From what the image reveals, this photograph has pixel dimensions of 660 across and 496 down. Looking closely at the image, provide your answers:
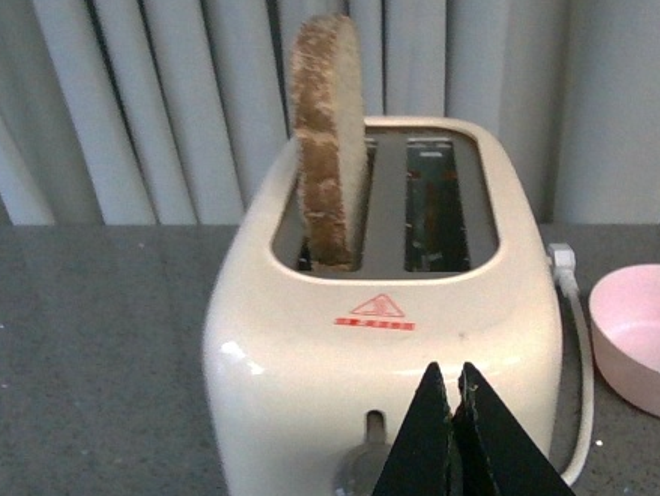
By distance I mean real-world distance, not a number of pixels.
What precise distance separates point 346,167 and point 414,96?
0.895ft

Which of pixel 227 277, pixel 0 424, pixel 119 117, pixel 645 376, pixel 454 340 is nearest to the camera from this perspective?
pixel 454 340

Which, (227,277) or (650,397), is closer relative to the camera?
(227,277)

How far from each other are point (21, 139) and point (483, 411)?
0.585 metres

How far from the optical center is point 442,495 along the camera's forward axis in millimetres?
68

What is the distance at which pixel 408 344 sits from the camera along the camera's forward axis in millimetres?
175

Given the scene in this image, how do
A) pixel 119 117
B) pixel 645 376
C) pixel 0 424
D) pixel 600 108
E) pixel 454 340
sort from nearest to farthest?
pixel 454 340 → pixel 645 376 → pixel 0 424 → pixel 600 108 → pixel 119 117

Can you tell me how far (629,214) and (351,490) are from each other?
18.74 inches

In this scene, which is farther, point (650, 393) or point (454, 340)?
point (650, 393)

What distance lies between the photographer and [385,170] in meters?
0.298

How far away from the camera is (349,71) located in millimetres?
259

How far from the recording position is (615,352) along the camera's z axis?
337mm

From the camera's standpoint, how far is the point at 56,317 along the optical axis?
477 mm

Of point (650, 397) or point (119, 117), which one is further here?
point (119, 117)

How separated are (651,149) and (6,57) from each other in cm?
55.7

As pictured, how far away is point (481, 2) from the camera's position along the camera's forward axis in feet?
1.466

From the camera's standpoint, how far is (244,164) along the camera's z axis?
55.2cm

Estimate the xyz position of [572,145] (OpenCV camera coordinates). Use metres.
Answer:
(0.216, -0.092, 0.518)

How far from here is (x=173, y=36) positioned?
48.3 centimetres

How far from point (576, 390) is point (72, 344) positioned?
13.72 inches

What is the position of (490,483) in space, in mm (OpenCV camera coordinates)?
(19, 28, 71)

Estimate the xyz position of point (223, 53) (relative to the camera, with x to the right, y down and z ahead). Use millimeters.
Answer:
(-86, -158, 495)

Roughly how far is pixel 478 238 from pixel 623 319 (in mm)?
236
